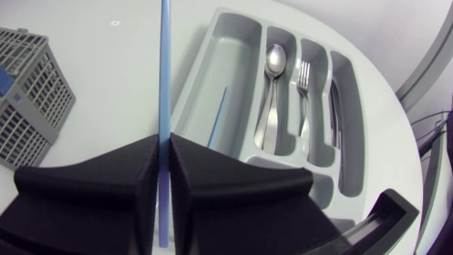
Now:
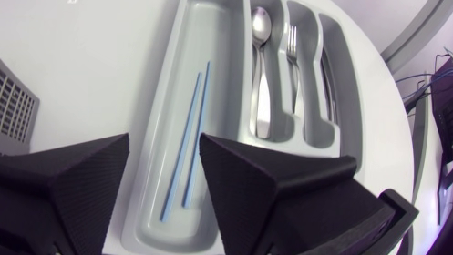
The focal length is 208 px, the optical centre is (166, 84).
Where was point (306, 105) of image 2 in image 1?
[312, 130]
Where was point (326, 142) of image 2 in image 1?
[327, 162]
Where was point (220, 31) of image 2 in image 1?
[239, 63]
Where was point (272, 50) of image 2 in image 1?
[285, 82]
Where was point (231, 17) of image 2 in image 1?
[251, 52]
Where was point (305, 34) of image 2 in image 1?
[318, 69]
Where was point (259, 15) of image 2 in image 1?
[275, 50]
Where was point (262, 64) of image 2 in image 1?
[274, 93]
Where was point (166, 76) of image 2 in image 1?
[188, 90]
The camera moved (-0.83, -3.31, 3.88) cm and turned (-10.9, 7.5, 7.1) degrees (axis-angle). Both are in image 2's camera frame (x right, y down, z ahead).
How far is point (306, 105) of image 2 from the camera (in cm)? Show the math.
Match in image 1: (312, 130)
Lens distortion: too large to triangulate
Depth by eye ≈ 23.9 cm
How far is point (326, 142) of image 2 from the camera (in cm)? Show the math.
Match in image 1: (327, 162)
Lens distortion: too large to triangulate
Depth by eye ≈ 18.3 cm
